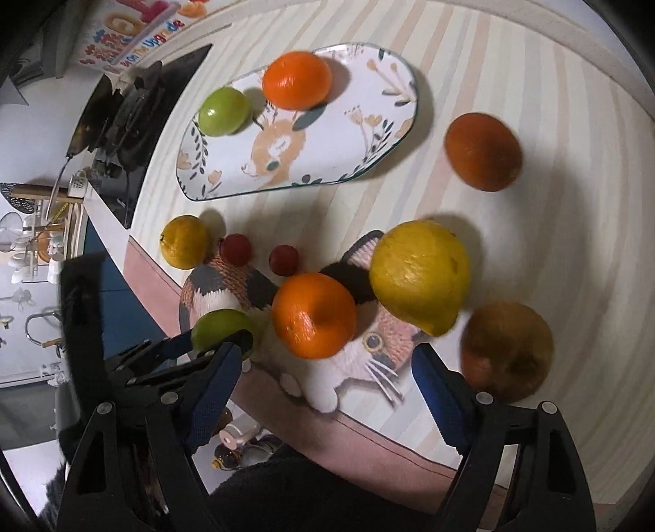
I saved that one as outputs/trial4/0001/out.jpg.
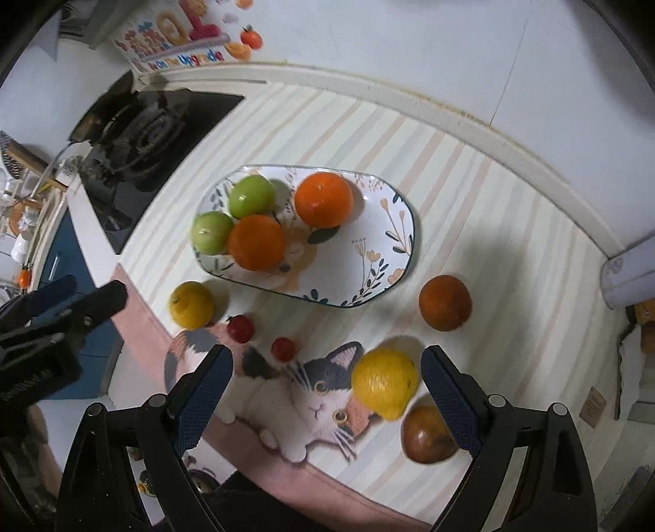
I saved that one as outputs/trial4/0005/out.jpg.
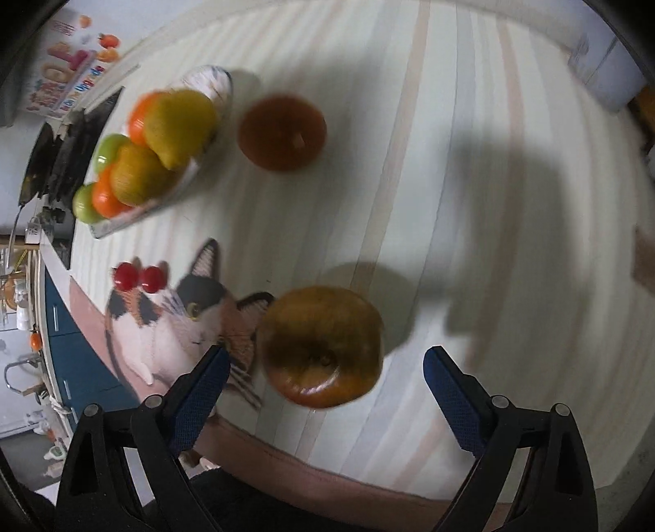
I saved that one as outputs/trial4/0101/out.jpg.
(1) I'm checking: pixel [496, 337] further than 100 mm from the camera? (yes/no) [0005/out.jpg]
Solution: Yes.
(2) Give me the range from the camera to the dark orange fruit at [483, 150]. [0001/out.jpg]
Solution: Looks like 115 mm.
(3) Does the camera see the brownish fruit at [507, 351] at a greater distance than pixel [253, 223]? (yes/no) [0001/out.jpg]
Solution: No.
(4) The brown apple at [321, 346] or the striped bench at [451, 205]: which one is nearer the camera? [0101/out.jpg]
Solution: The nearer one is the brown apple.
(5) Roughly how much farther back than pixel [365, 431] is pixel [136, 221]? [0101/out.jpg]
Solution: That's about 70 mm.
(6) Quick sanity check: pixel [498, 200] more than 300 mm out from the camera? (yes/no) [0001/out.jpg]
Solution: No.
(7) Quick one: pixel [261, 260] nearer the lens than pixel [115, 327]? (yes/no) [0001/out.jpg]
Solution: Yes.
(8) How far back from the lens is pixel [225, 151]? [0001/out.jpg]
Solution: Roughly 247 mm.
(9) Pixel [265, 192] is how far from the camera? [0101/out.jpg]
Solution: Roughly 174 mm.
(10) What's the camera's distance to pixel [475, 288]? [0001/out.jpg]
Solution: Estimated at 161 mm.
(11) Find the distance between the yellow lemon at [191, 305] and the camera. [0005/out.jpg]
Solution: About 256 mm.
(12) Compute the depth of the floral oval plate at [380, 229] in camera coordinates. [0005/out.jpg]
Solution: I'd say 281 mm.
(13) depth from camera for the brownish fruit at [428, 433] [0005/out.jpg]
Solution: Estimated at 182 mm.
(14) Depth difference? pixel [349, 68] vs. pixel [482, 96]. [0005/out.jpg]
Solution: That's about 86 mm.
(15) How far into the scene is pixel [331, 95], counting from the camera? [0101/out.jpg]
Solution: Its depth is about 158 mm.
